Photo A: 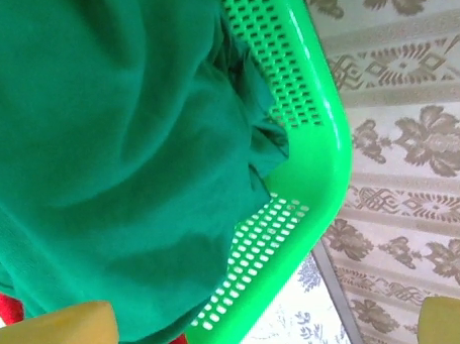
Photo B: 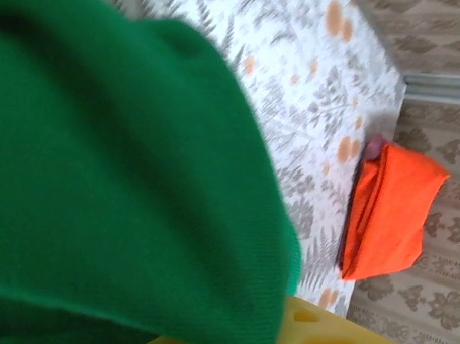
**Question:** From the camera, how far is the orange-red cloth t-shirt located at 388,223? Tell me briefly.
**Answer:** 0.581 m.

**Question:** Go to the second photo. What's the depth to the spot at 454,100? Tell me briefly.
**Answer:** It's roughly 0.711 m from the lens.

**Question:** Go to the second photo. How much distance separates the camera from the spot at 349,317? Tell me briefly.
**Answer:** It's about 0.750 m away.

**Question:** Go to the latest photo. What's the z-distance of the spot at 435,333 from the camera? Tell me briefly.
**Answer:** Approximately 0.657 m.

